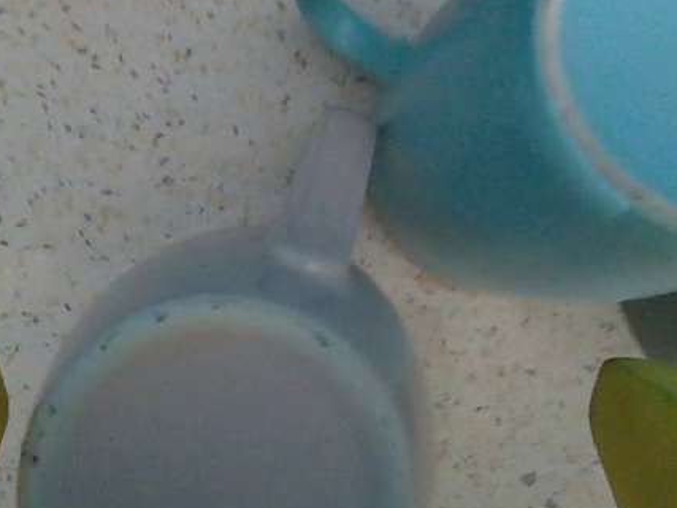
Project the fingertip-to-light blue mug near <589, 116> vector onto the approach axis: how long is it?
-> 1.4 cm
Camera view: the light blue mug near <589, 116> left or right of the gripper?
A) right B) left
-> A
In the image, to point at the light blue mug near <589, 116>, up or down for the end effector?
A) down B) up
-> B
